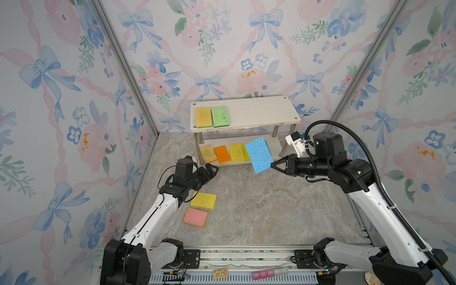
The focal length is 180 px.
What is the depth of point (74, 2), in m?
0.618
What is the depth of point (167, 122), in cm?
120.4
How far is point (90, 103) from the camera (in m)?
0.674
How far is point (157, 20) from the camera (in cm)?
76.6
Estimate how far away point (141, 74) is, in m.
0.938
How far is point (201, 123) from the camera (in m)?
0.765
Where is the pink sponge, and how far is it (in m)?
(197, 218), 0.854 m
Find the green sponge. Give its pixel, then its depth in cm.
(220, 115), 79.5 cm
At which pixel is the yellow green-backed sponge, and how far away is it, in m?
(204, 116), 0.792 m
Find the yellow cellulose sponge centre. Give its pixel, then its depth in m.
(236, 154), 1.019 m
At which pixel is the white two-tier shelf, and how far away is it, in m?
(214, 116), 0.787 m
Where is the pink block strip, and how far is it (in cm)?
(280, 272), 69.9 cm
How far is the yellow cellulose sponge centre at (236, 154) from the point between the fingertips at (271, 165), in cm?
39.9
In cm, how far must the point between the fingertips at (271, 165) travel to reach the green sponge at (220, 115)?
32.9
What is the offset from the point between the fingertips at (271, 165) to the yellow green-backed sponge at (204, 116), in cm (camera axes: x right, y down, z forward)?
-26.6, -20.4, 15.4
